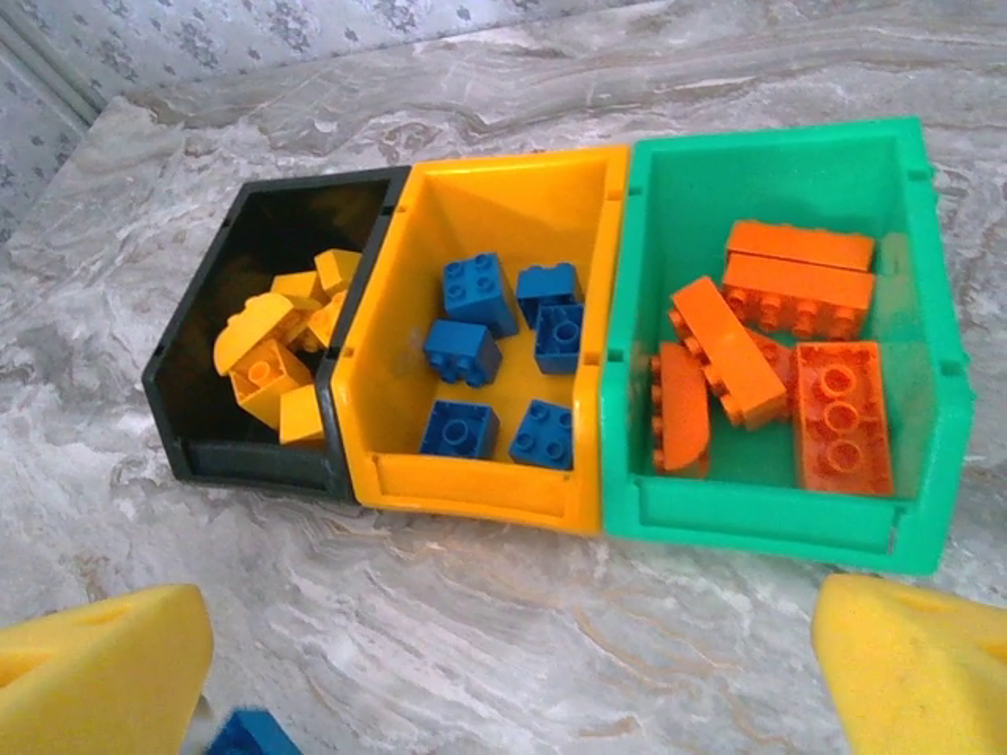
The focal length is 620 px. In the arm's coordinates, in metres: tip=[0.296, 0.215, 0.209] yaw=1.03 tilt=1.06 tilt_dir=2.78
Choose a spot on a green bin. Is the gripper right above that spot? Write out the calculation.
Green bin: pixel (756, 527)
Where the gripper would land: (662, 713)
Error right in the image: about 0.049 m
Error up in the image: about 0.058 m
Image right, in the arm's axes = (cos(yaw), sin(yaw)) = (cos(1.03), sin(1.03)) = (0.515, 0.857)
Image up, in the arm's axes = (-sin(yaw), cos(yaw)) = (-0.857, 0.515)
Move = error right * image right + error up * image up = 0.049 * (0.515, 0.857) + 0.058 * (-0.857, 0.515) = (-0.024, 0.072) m
New position = tip + move = (0.296, 0.215) + (-0.024, 0.072) = (0.272, 0.287) m
Distance to move = sqrt((-0.024)^2 + 0.072^2) = 0.076 m
Lined up (within 0.02 m)? 0.076 >= 0.02, so no
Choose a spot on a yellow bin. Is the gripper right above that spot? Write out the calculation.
Yellow bin: pixel (472, 480)
Where the gripper would land: (662, 713)
Error right in the image: about -0.063 m
Error up in the image: about 0.092 m
Image right, in the arm's axes = (cos(yaw), sin(yaw)) = (cos(1.03), sin(1.03)) = (0.515, 0.857)
Image up, in the arm's axes = (-sin(yaw), cos(yaw)) = (-0.857, 0.515)
Move = error right * image right + error up * image up = -0.063 * (0.515, 0.857) + 0.092 * (-0.857, 0.515) = (-0.111, -0.007) m
New position = tip + move = (0.296, 0.215) + (-0.111, -0.007) = (0.185, 0.208) m
Distance to move = sqrt((-0.111)^2 + (-0.007)^2) = 0.111 m
Lined up (within 0.02 m)? 0.111 >= 0.02, so no
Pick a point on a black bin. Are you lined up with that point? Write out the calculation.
Black bin: pixel (260, 456)
Where the gripper would land: (662, 713)
Error right in the image: about -0.180 m
Error up in the image: about 0.122 m
Image right, in the arm's axes = (cos(yaw), sin(yaw)) = (cos(1.03), sin(1.03)) = (0.515, 0.857)
Image up, in the arm's axes = (-sin(yaw), cos(yaw)) = (-0.857, 0.515)
Move = error right * image right + error up * image up = -0.180 * (0.515, 0.857) + 0.122 * (-0.857, 0.515) = (-0.197, -0.091) m
New position = tip + move = (0.296, 0.215) + (-0.197, -0.091) = (0.099, 0.124) m
Distance to move = sqrt((-0.197)^2 + (-0.091)^2) = 0.217 m
Lined up (within 0.02 m)? 0.217 >= 0.02, so no
